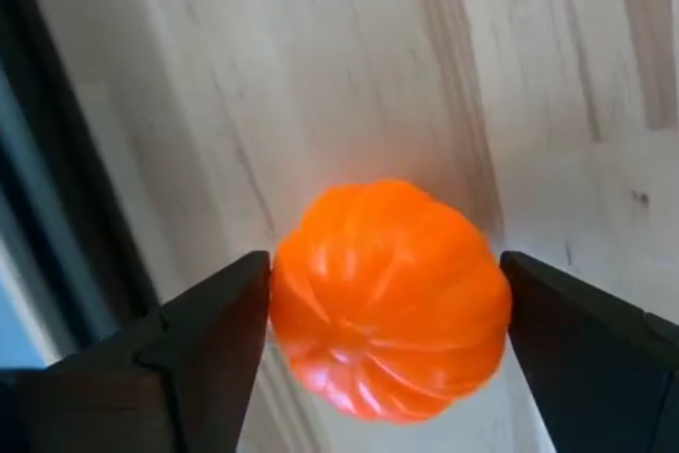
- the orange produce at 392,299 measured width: 5 centimetres
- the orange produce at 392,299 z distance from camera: 9 centimetres
